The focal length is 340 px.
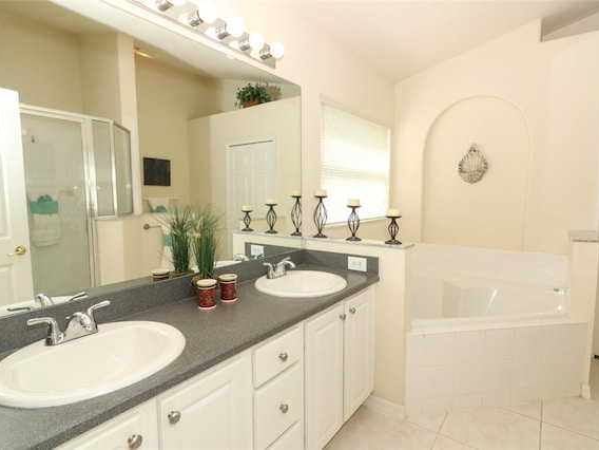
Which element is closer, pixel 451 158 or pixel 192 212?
pixel 192 212

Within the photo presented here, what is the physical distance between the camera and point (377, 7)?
2.26m

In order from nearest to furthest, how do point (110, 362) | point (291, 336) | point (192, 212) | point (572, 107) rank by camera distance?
point (110, 362) < point (291, 336) < point (192, 212) < point (572, 107)

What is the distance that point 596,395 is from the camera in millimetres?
2160

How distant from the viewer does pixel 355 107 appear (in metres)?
2.84

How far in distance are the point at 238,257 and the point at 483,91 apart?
268cm

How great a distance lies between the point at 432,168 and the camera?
3423 mm

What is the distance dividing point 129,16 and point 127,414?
141cm

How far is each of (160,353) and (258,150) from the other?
1.28 metres

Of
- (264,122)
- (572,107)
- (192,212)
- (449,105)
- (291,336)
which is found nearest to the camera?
(291,336)

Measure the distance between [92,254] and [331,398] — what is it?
3.99ft

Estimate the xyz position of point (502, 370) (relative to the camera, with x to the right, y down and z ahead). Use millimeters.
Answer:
(1236, 883, 2053)

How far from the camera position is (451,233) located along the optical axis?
3.38 meters

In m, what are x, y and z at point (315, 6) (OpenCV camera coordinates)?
(0.10, -1.38, 2.13)

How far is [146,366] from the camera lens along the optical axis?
0.91 m

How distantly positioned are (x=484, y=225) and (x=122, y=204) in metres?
3.08

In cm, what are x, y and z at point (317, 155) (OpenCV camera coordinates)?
(13, -50, 244)

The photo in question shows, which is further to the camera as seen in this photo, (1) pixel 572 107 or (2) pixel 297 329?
(1) pixel 572 107

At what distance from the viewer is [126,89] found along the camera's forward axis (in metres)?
1.34

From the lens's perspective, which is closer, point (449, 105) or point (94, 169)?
point (94, 169)

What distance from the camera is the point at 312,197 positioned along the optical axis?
2.39m

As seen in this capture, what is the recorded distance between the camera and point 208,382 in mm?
1005

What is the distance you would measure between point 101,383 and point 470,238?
3.28 m
